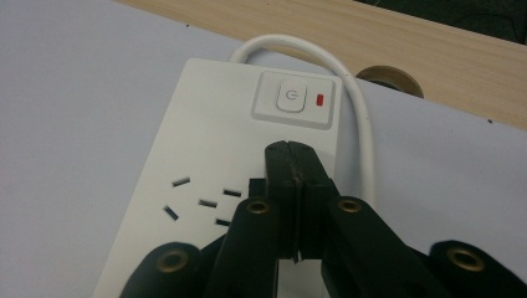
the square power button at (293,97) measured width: 3.7 centimetres
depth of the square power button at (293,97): 13.1 centimetres
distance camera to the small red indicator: 13.1 centimetres
